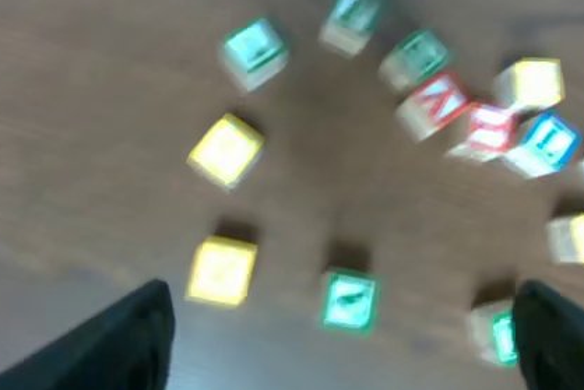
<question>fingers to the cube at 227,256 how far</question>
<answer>Around 178 mm.</answer>
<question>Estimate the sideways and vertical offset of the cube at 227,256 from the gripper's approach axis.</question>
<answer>Left: 64 mm and down: 99 mm.</answer>
